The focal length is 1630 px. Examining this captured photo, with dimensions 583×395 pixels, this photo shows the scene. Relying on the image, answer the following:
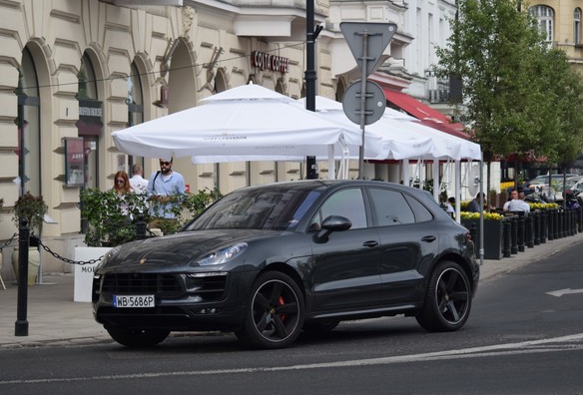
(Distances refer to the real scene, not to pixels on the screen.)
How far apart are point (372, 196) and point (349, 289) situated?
3.67ft

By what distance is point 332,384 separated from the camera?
430 inches

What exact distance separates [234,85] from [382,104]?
1499 centimetres

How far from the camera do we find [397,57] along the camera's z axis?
156ft

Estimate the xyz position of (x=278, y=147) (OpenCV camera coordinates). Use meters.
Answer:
(-0.17, -0.64, 20.68)

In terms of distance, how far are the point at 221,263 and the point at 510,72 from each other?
25.8 metres

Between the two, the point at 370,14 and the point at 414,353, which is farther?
the point at 370,14

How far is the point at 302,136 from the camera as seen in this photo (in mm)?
20529

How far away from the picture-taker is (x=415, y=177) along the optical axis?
38.4 metres

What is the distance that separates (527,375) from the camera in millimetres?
11223

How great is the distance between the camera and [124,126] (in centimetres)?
2806

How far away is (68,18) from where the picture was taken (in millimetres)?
25569

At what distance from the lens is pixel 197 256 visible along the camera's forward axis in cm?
1323

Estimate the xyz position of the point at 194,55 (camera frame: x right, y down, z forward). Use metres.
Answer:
(-1.91, -2.79, 31.94)

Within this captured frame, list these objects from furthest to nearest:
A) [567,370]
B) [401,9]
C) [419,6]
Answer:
[419,6] → [401,9] → [567,370]

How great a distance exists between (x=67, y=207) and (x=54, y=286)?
3576 mm

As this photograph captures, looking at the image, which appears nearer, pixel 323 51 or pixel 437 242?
pixel 437 242

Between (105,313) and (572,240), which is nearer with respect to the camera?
(105,313)

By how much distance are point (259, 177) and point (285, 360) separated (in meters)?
24.7

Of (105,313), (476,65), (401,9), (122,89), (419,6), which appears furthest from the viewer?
(419,6)

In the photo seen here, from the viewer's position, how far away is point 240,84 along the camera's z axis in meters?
35.0

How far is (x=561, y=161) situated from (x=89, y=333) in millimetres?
48518

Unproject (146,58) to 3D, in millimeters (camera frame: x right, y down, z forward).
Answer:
(-2607, -2500, 29183)
